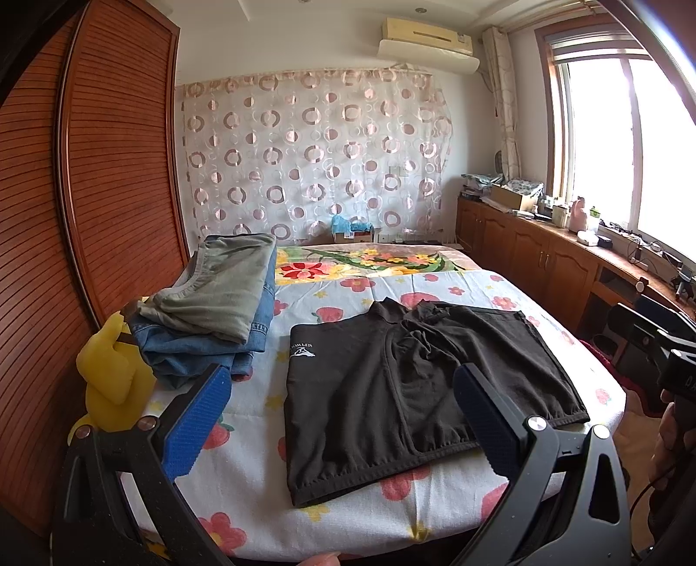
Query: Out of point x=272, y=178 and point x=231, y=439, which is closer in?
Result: Point x=231, y=439
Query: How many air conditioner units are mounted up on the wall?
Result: Just one
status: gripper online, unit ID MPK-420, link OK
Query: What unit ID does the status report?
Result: The unit ID is MPK-420.
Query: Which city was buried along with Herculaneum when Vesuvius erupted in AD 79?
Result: Pompeii was buried in that eruption.
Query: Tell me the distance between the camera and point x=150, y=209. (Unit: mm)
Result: 864 mm
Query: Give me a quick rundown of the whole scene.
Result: It's a bedroom with a dark garment spread out on a bed and a stack of folded clothes on the left side. Reddish-brown slatted doors are on the left, and a wooden counter with cabinets and clutter runs under a bright window on the right. Two gripper fingers with blue pads reach in from the bottom.
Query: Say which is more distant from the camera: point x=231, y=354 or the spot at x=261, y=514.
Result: Point x=231, y=354
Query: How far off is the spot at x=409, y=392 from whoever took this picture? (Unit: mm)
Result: 284 mm
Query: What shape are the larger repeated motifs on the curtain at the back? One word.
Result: Rings
